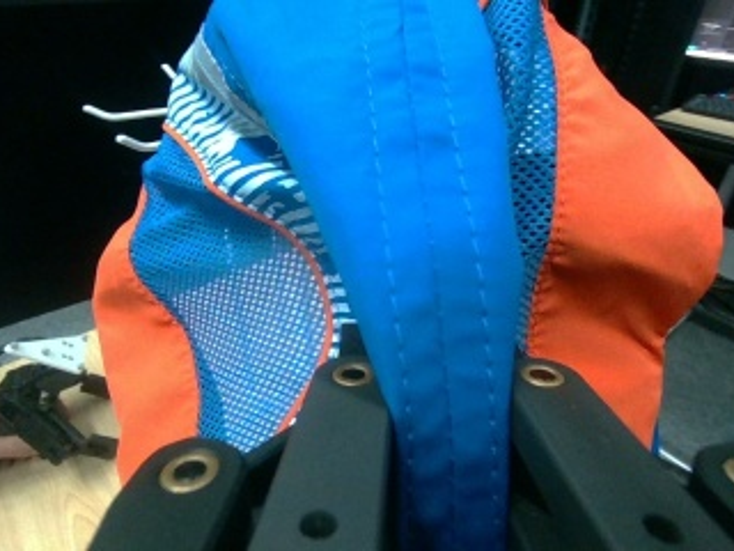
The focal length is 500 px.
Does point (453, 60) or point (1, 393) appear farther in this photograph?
point (1, 393)

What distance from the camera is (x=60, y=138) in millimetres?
1432

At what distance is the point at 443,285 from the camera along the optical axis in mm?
73

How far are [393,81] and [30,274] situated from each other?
1.817m

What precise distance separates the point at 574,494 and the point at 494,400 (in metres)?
0.020

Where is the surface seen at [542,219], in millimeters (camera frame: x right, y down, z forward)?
(36, -12, 103)

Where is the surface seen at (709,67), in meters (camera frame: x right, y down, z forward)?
(1.107, -0.671, 1.593)

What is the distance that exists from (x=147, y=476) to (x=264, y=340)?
5.5cm

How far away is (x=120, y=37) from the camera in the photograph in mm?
1406

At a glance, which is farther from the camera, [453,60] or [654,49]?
[654,49]

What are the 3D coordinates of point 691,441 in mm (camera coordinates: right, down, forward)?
(857, 440, 1305)

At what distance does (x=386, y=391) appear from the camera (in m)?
0.073

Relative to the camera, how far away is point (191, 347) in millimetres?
124

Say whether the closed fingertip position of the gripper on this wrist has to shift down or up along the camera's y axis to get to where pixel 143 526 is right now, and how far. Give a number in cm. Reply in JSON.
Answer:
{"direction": "down", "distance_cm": 1.9}

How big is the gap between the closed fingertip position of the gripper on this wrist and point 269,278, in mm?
32

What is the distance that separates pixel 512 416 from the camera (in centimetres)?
7.4

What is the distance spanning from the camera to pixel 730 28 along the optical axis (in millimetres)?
1531

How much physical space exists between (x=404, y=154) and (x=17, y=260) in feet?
5.857

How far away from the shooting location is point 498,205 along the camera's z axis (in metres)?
0.075

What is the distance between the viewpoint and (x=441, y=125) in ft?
0.251

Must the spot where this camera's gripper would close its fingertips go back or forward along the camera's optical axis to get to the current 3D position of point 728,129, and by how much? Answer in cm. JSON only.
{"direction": "forward", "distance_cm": 94.3}

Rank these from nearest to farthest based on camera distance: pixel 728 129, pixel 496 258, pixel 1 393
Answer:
pixel 496 258 < pixel 1 393 < pixel 728 129

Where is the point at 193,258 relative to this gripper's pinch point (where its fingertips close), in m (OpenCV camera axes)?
(-0.052, -0.011, 0.010)

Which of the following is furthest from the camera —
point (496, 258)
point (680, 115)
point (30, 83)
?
point (30, 83)

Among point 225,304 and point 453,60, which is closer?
point 453,60

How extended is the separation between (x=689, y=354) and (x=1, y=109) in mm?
2125
